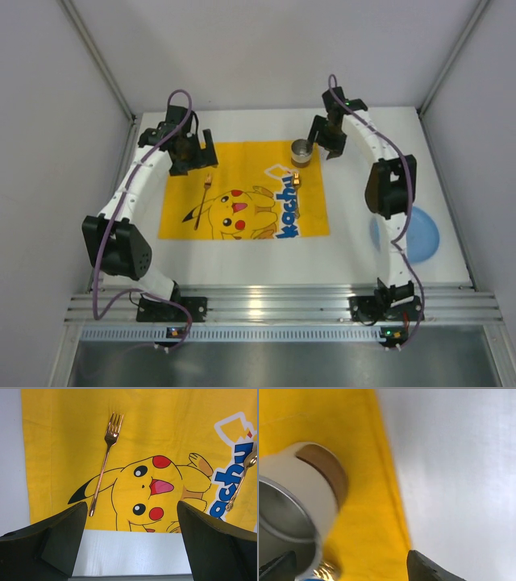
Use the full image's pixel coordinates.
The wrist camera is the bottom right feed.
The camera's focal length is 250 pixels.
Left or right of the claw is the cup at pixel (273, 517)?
Left.
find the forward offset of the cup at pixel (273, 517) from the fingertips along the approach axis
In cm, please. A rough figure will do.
4 centimeters.
